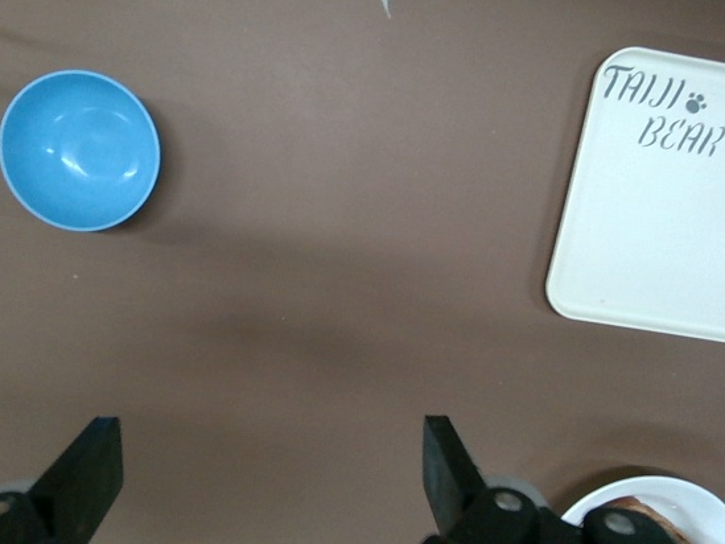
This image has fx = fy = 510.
[request] As the gripper's camera sees it, which way, up or down, to aim at the blue bowl @ (78, 149)?
[reply] up
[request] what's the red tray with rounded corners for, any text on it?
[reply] The tray is white, not red, and it has "TAIJI BEAR" printed on it.
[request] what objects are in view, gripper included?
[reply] Bowl, tray, white dish with brown item, black gripper fingers
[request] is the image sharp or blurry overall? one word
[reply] Sharp
[request] Does reaching the blue bowl @ (78, 149) mean moving the hand left or right?
[reply] left
